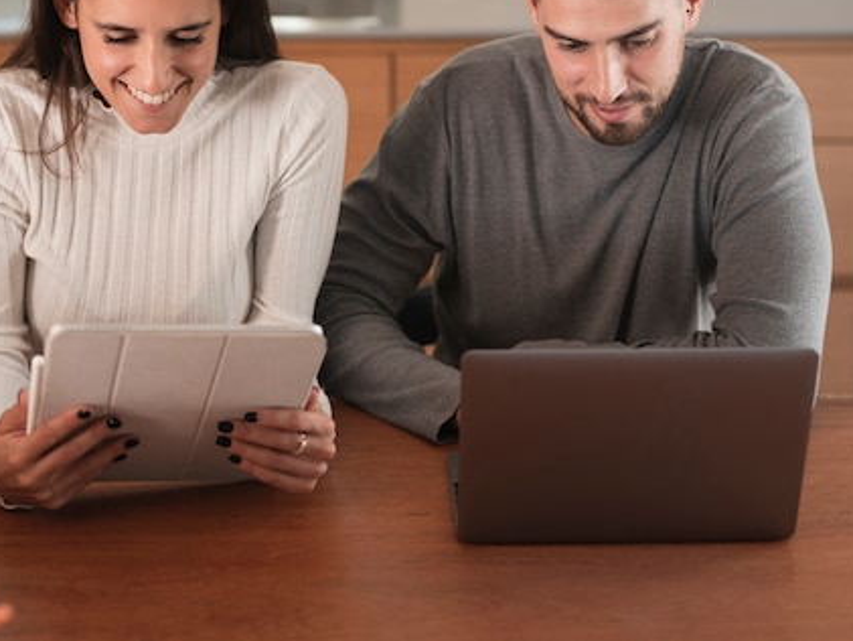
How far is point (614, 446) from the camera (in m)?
1.462
